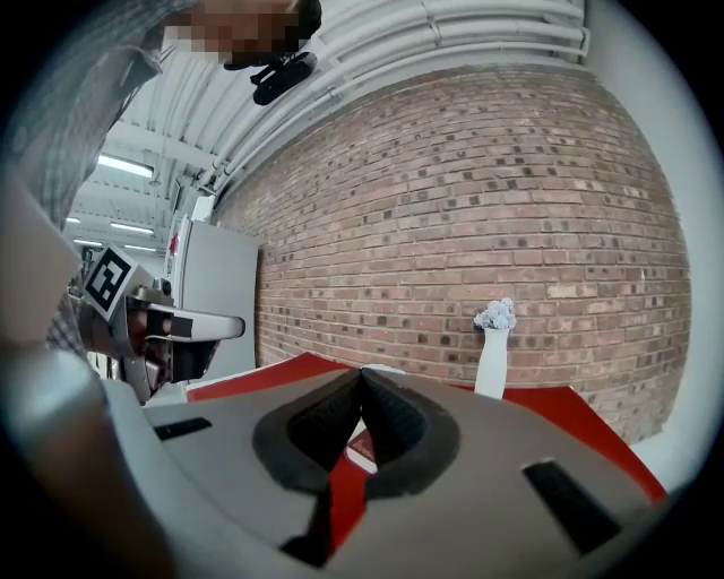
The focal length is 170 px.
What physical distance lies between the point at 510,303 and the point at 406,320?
0.37m

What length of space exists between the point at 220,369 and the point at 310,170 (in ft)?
4.83

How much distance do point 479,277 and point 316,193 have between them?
981 mm

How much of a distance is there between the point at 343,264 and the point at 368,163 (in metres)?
0.56

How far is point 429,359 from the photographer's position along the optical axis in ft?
1.96

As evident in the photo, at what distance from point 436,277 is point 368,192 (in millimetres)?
522

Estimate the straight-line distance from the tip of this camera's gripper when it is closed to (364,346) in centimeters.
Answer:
66.7

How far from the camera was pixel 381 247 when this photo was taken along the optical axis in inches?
28.58

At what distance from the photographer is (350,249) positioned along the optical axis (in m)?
0.81

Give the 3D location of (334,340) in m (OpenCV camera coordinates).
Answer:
(-0.136, 0.267, 0.822)

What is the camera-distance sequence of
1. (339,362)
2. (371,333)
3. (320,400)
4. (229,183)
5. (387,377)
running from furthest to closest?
(229,183) > (339,362) > (371,333) > (387,377) > (320,400)

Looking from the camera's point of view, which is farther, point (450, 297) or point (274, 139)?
point (274, 139)

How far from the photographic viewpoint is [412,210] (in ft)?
2.18

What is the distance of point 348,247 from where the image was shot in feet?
2.66

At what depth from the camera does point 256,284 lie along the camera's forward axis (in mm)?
1243

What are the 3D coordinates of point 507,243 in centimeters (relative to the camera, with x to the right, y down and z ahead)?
(51.1, -15.4, 48.3)

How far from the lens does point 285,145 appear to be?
4.141 ft

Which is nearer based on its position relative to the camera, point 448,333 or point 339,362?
point 448,333

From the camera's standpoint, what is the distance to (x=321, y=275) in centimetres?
88.7

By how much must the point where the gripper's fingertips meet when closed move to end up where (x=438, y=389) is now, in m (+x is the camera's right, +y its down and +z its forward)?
(0.044, -0.003, -0.035)

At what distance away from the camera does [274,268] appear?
112.0cm

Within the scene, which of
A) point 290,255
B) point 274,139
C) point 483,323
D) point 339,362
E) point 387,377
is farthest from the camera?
point 274,139

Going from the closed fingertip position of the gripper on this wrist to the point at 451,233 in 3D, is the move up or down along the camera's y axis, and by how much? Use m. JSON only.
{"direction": "up", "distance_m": 0.257}

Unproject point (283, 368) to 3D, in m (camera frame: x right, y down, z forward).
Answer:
(-0.346, 0.357, 0.676)

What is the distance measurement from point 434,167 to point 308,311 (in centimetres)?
94.7

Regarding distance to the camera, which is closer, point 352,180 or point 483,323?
point 483,323

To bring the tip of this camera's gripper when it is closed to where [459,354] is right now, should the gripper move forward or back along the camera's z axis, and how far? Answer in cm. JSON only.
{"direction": "forward", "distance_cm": 43.9}
